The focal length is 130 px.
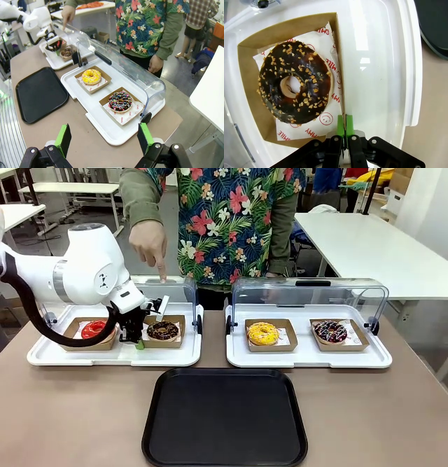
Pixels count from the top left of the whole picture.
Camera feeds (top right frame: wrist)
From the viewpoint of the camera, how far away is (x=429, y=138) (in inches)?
6.07

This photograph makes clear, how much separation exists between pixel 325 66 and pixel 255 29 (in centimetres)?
13.0

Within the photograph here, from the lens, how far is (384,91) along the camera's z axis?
0.144 meters

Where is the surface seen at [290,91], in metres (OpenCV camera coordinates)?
(-0.053, 0.006, 0.142)

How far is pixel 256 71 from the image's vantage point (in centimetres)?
15.2

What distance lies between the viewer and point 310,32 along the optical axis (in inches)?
5.28

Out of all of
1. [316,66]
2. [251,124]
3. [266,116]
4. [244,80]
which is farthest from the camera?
[251,124]

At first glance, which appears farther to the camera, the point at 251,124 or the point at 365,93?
the point at 251,124

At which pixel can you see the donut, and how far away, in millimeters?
[294, 82], 142 millimeters

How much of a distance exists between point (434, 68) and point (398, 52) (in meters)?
0.061

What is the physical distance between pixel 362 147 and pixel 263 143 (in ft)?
0.657

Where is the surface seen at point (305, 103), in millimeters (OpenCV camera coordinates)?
(-30, 17, 121)

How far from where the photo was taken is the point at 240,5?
0.137 metres

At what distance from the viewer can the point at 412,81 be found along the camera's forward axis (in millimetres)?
118

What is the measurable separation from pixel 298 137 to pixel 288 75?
3.55 inches

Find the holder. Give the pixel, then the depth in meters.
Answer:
(339, 63), 0.132 meters

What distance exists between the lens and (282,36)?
135mm

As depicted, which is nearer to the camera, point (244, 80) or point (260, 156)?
point (244, 80)

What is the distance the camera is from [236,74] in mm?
172
